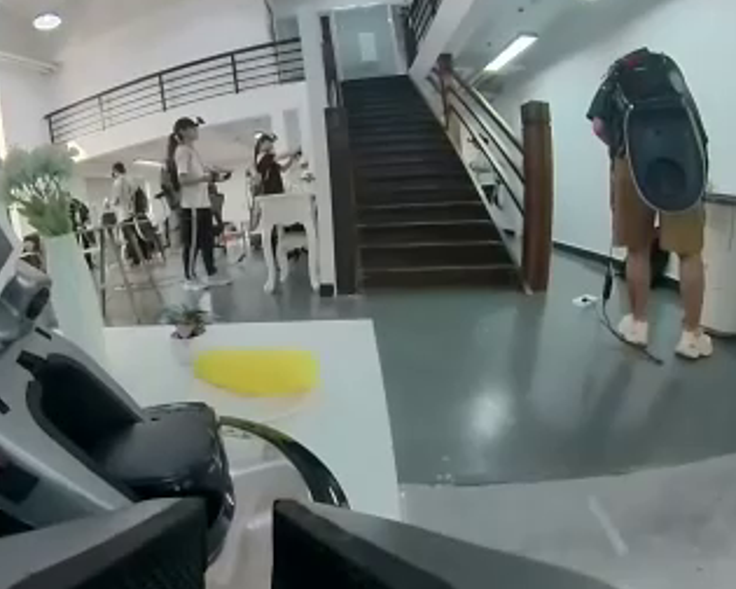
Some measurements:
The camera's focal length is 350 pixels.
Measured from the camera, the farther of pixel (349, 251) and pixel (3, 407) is pixel (349, 251).
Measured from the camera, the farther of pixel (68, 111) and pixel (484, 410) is pixel (68, 111).
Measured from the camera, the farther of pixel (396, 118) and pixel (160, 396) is pixel (396, 118).
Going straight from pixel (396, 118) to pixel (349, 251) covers 9.8 ft.
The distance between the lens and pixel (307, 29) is 7.2 ft.
